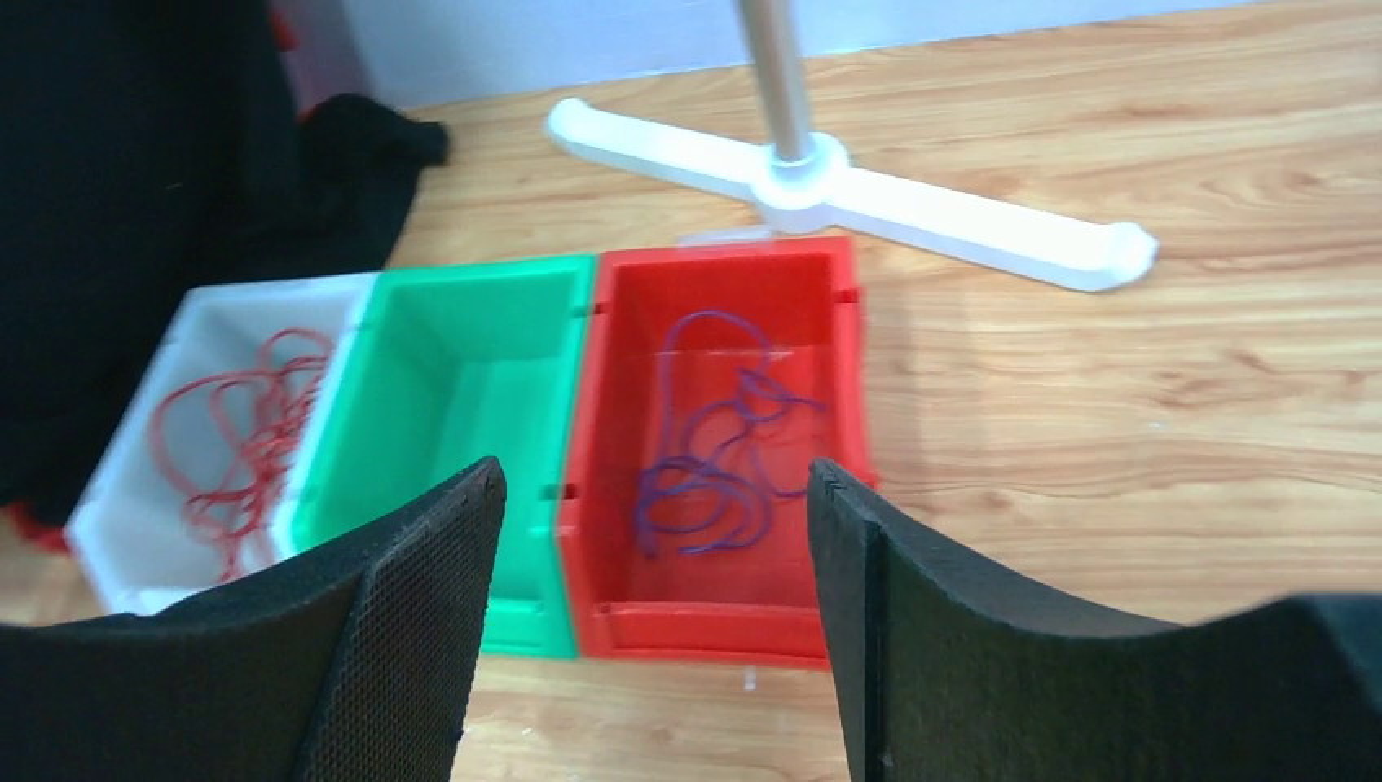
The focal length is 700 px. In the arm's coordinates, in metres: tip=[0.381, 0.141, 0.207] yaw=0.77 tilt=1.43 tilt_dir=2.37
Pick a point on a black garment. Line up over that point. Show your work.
Black garment: pixel (175, 191)
Spot straight below the gripper: (749, 639)
Gap right in the image ≈ -0.326 m
Gap up in the image ≈ 0.255 m
Image right, in the arm's axes = (cos(yaw), sin(yaw)) = (cos(0.77), sin(0.77)) = (0.718, 0.696)
Image up, in the arm's axes = (-sin(yaw), cos(yaw)) = (-0.696, 0.718)
Move = gap right * image right + gap up * image up = -0.326 * (0.718, 0.696) + 0.255 * (-0.696, 0.718) = (-0.412, -0.044) m
New position = tip + move = (0.381, 0.141) + (-0.412, -0.044) = (-0.031, 0.097) m
Distance to move = sqrt((-0.412)^2 + (-0.044)^2) = 0.414 m
Lined up before the move (within 0.02 m)? 0.414 >= 0.02, so no
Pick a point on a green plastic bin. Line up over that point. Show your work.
Green plastic bin: pixel (463, 367)
Spot straight below the gripper: (749, 639)
Gap right in the image ≈ -0.167 m
Gap up in the image ≈ 0.168 m
Image right, in the arm's axes = (cos(yaw), sin(yaw)) = (cos(0.77), sin(0.77)) = (0.718, 0.696)
Image up, in the arm's axes = (-sin(yaw), cos(yaw)) = (-0.696, 0.718)
Move = gap right * image right + gap up * image up = -0.167 * (0.718, 0.696) + 0.168 * (-0.696, 0.718) = (-0.237, 0.004) m
New position = tip + move = (0.381, 0.141) + (-0.237, 0.004) = (0.144, 0.145) m
Distance to move = sqrt((-0.237)^2 + 0.004^2) = 0.237 m
Lined up before the move (within 0.02 m)? 0.237 >= 0.02, so no
